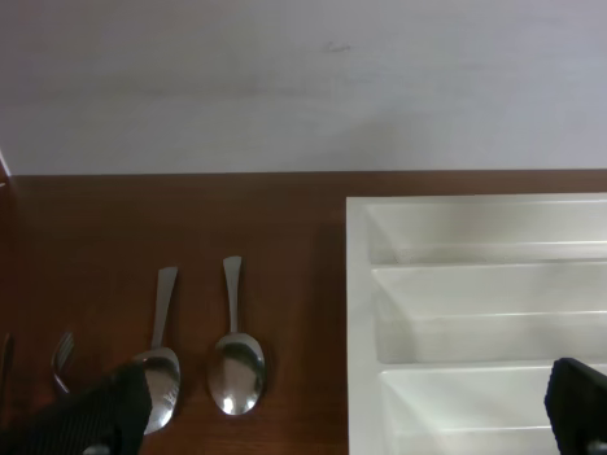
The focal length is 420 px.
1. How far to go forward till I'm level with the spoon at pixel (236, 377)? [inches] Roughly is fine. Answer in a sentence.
The fingertips would come level with the spoon at pixel (236, 377) after a forward move of 6 inches.
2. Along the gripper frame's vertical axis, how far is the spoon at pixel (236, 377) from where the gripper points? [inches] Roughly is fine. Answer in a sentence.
The up/down offset of the spoon at pixel (236, 377) from the tool axis, in the gripper's own frame, is 6 inches down.
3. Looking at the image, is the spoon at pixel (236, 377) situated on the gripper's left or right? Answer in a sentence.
With respect to the fingers, the spoon at pixel (236, 377) is located on the left.
